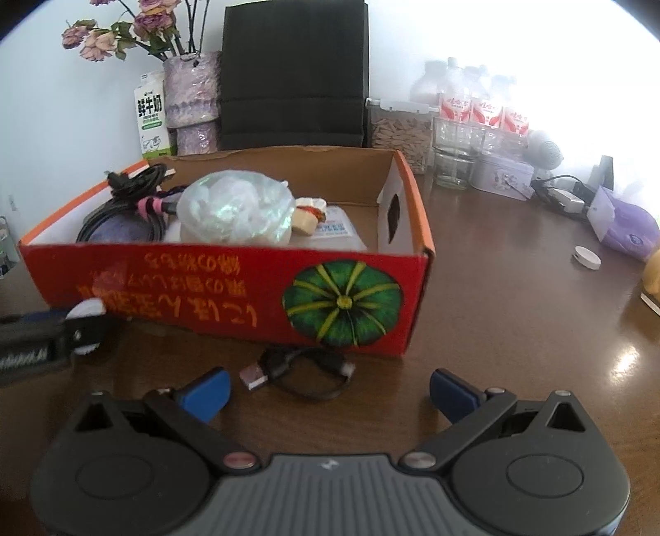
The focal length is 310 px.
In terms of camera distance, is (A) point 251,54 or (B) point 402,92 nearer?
(A) point 251,54

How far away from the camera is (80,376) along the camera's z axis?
15.3 centimetres

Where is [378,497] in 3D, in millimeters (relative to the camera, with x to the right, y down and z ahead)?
(8, 36, 46)

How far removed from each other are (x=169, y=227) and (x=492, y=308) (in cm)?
25.8

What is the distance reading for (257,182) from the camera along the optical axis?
0.15 meters

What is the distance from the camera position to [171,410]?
0.238 ft

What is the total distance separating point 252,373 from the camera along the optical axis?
0.16 meters

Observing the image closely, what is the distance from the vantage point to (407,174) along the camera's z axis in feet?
0.74

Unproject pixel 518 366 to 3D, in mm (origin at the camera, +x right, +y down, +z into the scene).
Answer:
(122, 45, 168)

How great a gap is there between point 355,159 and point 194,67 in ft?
1.28

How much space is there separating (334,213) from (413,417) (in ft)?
0.52

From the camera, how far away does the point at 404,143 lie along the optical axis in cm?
45.1

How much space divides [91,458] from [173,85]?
2.035 ft

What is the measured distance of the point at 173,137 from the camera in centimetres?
52.9

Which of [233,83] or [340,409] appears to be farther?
[233,83]

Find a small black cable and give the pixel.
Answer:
[302, 370]

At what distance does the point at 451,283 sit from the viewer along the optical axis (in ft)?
0.78

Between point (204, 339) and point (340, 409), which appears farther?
point (204, 339)
